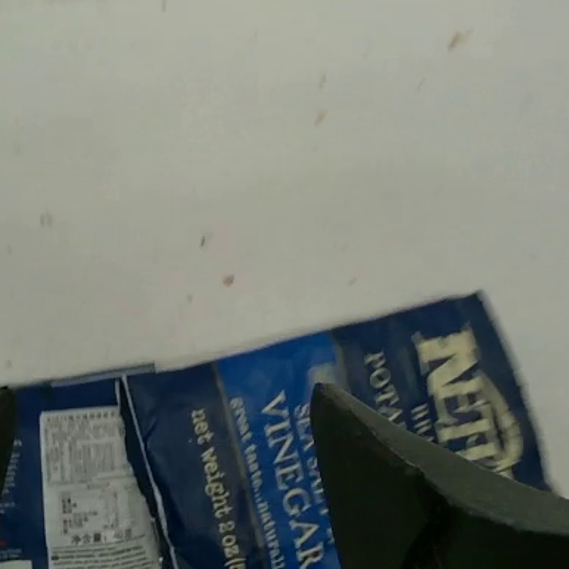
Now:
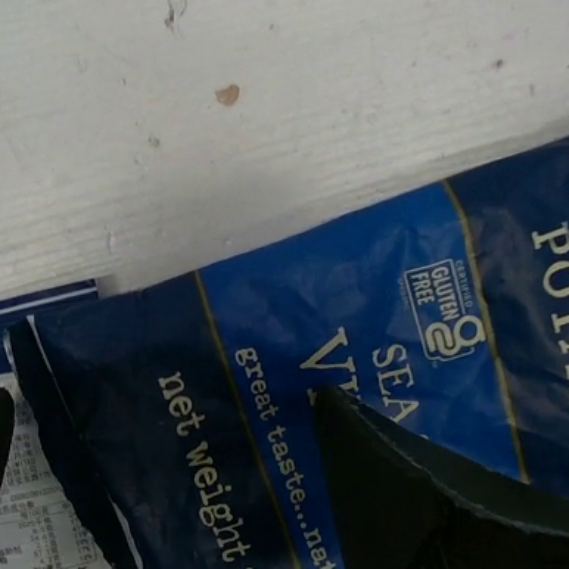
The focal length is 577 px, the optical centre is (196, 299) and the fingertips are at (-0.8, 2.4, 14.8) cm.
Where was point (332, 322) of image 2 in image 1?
[277, 389]
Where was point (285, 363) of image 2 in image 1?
[255, 408]
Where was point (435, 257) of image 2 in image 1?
[325, 362]
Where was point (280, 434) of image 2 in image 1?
[253, 448]
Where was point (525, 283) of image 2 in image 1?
[363, 379]
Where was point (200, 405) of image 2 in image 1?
[211, 427]
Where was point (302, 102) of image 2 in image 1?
[264, 288]
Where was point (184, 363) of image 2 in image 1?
[205, 405]
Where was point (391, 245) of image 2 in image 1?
[304, 354]
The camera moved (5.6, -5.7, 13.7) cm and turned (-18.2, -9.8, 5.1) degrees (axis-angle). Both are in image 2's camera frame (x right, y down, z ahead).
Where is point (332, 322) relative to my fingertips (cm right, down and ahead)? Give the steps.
In image 1: (277, 389)
Lens distortion: small
With the camera's turn undone = (277, 389) rotated by (18.2, 9.8, -5.1) degrees = (382, 191)
Shift in y = 191 − 322 = -131 px
Pixels from centre = 191 − 299 = -108 px
Depth = (focal length × move down − pixels from centre × move ahead) / shift = (577 × (-5.7) − (-108) × 13.7) / (-131) = (-3288.9 − (-1479.6)) / (-131) = -1809.3 / (-131) = 13.8 cm
Right of the camera = (x − centre x) × depth / focal length = (332 − 196) × 13.8 / 577 = 3.3 cm
Down from the camera = (y − centre y) × depth / focal length = (322 − 299) × 13.8 / 577 = 0.6 cm
Offset = (right, down, depth) − fingertips = (3.3, 0.6, 13.8) − (-0.8, 2.4, 14.8) = (4.1, -1.8, -1.0) cm
Is that point where the fingertips would close? no
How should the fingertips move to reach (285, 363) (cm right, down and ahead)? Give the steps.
In image 1: (255, 408)
Lens distortion: small
With the camera's turn undone = (255, 408) rotated by (18.2, 9.8, -5.1) degrees = (359, 213)
Shift in y = 213 − 363 = -150 px
Pixels from centre = 213 − 299 = -86 px
Depth = (focal length × move down − pixels from centre × move ahead) / shift = (577 × (-5.7) − (-86) × 13.7) / (-150) = (-3288.9 − (-1178.2)) / (-150) = -2110.7 / (-150) = 14.1 cm
Right of the camera = (x − centre x) × depth / focal length = (285 − 196) × 14.1 / 577 = 2.2 cm
Down from the camera = (y − centre y) × depth / focal length = (363 − 299) × 14.1 / 577 = 1.6 cm
Offset = (right, down, depth) − fingertips = (2.2, 1.6, 14.1) − (-0.8, 2.4, 14.8) = (3.0, -0.8, -0.7) cm
Is that point where the fingertips would close? maybe
